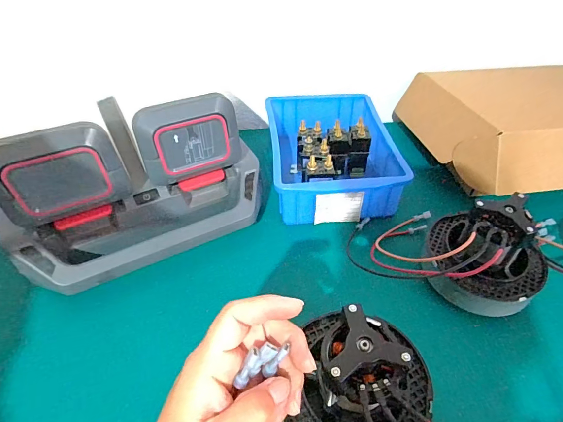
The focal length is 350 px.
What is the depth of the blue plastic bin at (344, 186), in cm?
52.9
